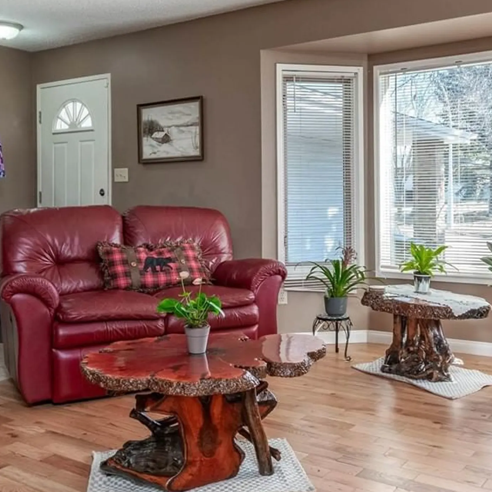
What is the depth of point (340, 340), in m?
4.27
